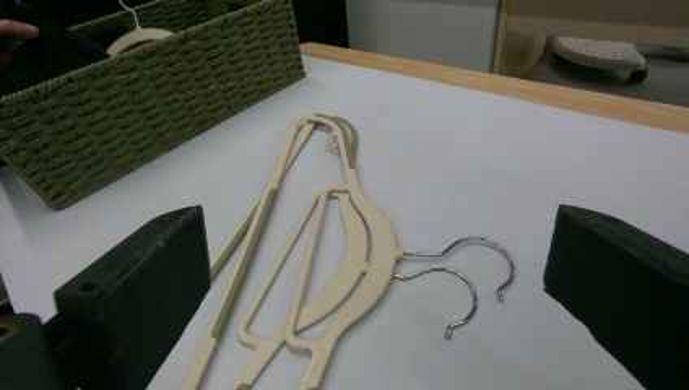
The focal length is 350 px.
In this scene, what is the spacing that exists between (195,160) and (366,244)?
0.812 ft

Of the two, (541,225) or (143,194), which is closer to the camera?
(541,225)

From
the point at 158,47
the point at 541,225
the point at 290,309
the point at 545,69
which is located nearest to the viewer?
the point at 290,309

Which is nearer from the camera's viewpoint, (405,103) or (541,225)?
(541,225)

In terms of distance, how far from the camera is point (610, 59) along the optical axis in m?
1.502

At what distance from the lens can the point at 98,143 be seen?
0.377 metres

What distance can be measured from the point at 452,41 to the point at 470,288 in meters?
1.477

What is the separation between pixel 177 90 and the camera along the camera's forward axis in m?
0.417

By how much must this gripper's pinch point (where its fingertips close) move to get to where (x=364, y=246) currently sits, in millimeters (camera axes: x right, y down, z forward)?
(8, 34, 166)

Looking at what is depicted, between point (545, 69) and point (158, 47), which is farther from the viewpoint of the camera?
point (545, 69)

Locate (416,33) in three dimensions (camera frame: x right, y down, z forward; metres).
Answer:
(0.323, -0.714, 1.555)

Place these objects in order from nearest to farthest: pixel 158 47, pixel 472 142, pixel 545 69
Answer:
pixel 472 142 → pixel 158 47 → pixel 545 69

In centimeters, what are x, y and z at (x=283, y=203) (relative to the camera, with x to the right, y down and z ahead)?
(-5.7, 0.9, 33.4)

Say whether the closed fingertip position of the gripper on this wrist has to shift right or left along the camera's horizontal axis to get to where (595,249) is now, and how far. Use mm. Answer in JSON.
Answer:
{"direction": "right", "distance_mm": 45}

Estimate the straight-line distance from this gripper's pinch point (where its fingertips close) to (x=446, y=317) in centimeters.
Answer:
14.7

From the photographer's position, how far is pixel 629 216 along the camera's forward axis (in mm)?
264

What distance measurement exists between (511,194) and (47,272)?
1.347ft

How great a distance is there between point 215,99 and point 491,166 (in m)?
0.343

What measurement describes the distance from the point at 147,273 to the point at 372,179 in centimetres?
28.6

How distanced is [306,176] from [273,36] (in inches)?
9.63

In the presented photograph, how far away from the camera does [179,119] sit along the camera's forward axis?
0.429 metres

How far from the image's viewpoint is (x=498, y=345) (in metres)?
0.209

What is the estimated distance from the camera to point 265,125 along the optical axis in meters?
0.451

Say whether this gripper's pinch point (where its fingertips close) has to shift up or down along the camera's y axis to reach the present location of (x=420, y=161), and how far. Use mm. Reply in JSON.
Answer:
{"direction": "up", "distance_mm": 39}

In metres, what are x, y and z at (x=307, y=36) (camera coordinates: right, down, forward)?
(-0.138, -0.611, 1.360)

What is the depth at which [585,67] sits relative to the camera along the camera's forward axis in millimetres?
1679

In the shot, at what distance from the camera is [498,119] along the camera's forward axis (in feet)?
1.273
